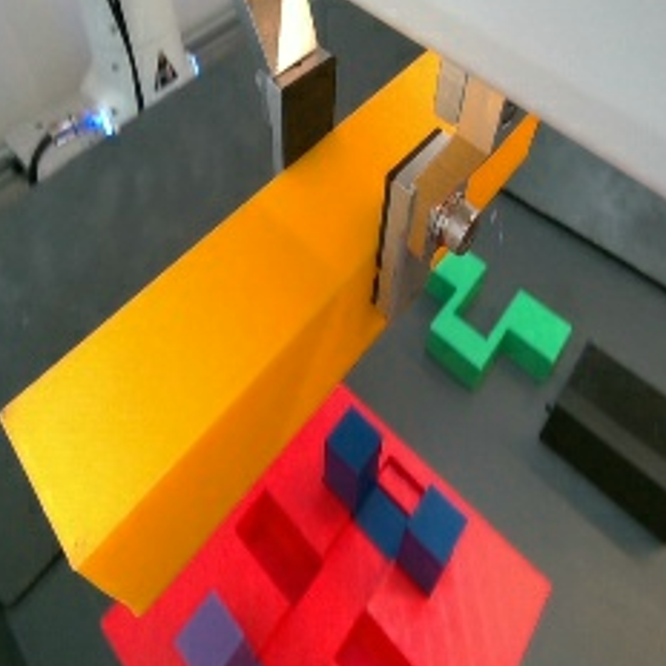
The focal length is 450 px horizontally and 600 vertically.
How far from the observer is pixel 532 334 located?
0.466 m

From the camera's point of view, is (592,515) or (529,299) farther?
(529,299)

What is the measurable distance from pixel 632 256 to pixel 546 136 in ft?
0.504

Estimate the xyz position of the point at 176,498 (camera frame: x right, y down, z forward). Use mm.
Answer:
(-39, 31, 111)

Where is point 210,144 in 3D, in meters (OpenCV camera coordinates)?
(-0.128, -0.148, 0.466)

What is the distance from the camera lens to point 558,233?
58.1 cm

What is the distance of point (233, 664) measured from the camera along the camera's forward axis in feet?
0.868

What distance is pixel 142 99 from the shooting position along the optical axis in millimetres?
546

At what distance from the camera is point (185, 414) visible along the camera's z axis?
110 mm

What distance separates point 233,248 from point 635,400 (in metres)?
0.442

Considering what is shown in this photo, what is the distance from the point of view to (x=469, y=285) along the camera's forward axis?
0.498 m

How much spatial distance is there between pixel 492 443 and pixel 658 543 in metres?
0.147

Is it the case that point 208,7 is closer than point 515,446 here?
No

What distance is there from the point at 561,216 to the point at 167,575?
1.935 ft

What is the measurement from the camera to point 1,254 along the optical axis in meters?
0.359

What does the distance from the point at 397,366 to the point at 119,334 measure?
0.387 m

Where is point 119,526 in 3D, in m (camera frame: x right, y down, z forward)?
(-0.048, 0.032, 0.098)

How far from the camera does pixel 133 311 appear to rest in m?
0.122

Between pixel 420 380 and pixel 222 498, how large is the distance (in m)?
0.366

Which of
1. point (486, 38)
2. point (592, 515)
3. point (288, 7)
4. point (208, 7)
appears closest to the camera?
point (486, 38)

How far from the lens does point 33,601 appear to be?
1.209ft

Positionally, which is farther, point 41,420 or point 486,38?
point 41,420

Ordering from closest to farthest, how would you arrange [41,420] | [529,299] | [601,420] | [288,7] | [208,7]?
1. [41,420]
2. [288,7]
3. [601,420]
4. [529,299]
5. [208,7]
